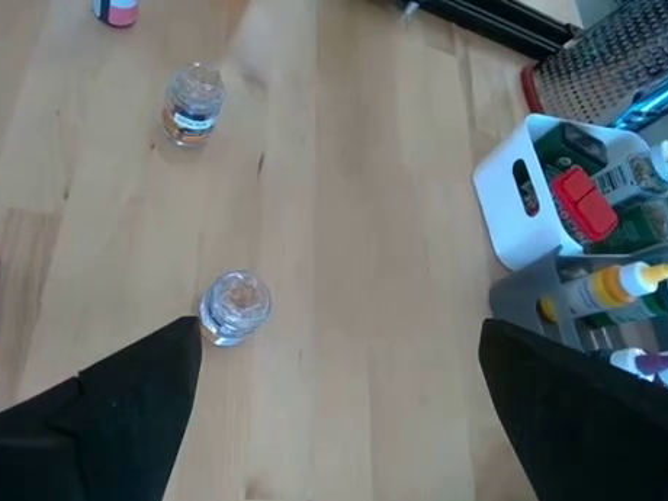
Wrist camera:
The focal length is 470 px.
Camera depth of the grater relative to the small spice jar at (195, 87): farther.
Horizontal move in the image needed to bring the small spice jar to the grater: right.
